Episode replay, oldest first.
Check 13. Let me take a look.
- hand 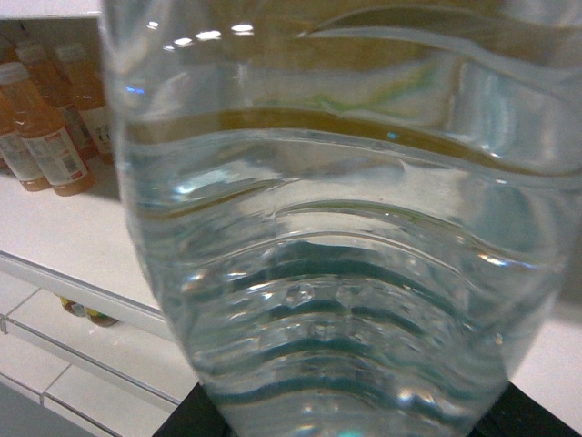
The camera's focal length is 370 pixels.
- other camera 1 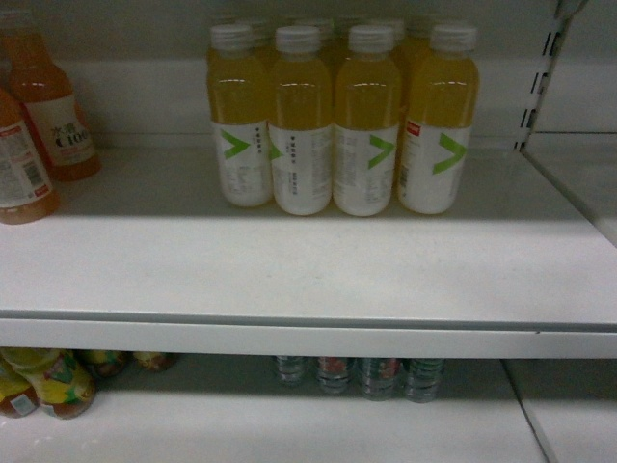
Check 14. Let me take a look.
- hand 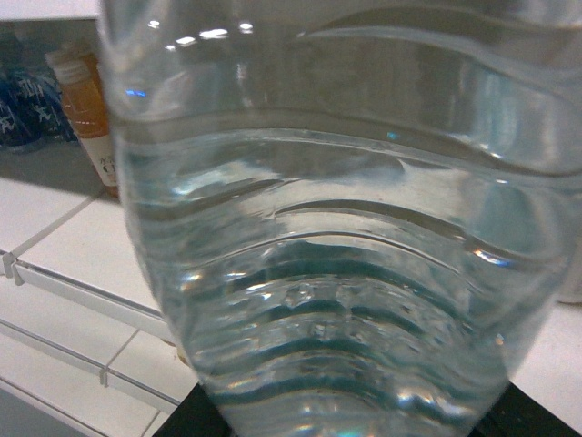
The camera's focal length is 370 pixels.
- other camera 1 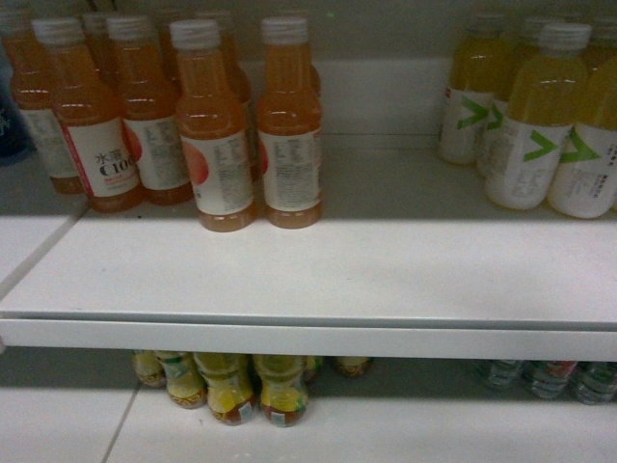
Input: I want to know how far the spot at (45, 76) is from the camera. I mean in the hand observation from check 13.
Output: 58.7 centimeters.
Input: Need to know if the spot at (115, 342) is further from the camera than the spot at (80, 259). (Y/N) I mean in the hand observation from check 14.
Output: Y.
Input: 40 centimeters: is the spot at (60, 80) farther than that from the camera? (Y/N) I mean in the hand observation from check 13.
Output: Y.
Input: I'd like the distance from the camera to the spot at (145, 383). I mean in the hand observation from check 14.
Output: 66.0 centimeters.
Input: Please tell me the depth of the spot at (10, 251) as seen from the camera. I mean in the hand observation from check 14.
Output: 48.7 centimeters.
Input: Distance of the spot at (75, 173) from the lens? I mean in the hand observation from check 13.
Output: 57.2 centimeters.
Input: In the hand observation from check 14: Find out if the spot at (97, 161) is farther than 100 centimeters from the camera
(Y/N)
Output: N.
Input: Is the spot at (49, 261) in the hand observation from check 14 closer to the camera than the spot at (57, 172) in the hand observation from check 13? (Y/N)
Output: Y.
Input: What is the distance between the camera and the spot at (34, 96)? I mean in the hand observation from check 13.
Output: 50.6 centimeters.
